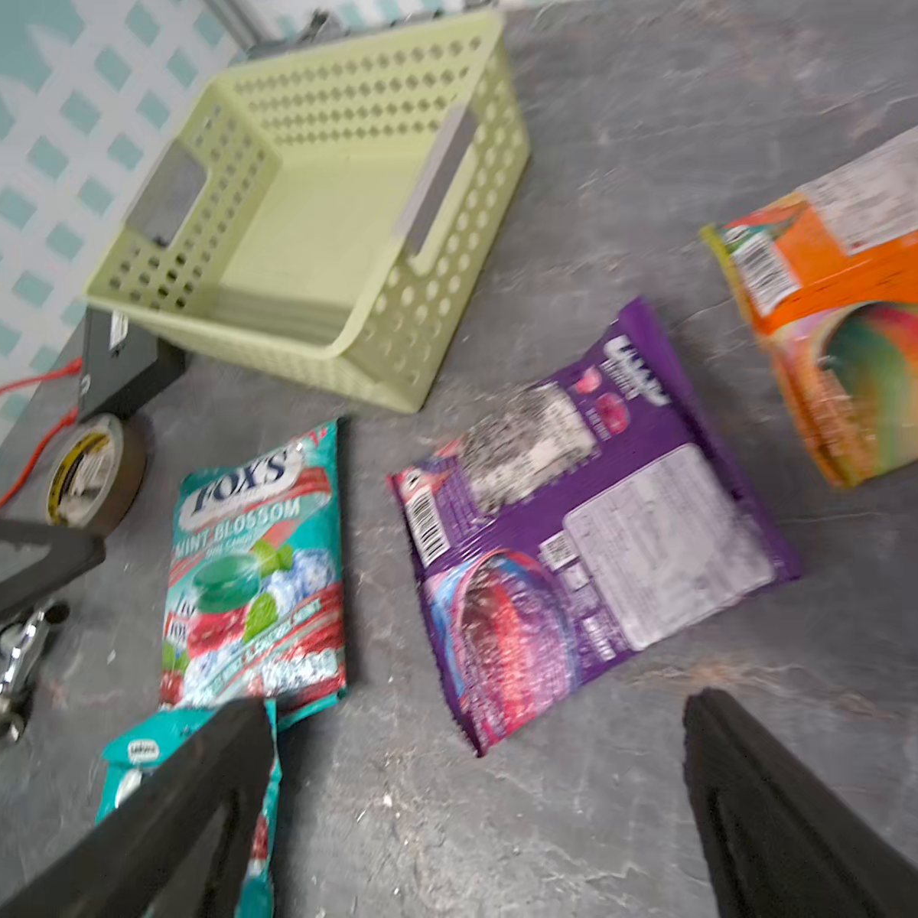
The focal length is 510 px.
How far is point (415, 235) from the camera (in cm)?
25.6
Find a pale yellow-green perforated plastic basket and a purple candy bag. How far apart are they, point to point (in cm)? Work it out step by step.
Pale yellow-green perforated plastic basket: pixel (314, 218), depth: about 43.2 cm
Purple candy bag: pixel (590, 527), depth: about 22.1 cm
Difference in the image plane: about 27.9 cm
Depth difference = 43.2 - 22.1 = 21.1 cm
Straight-line distance = sqrt(difference in the image plane^2 + depth difference^2) = sqrt(27.9^2 + 21.1^2) = 35.0 cm
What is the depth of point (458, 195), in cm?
28.9
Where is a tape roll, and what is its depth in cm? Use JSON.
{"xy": [96, 483], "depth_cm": 41.3}
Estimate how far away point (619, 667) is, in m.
0.222
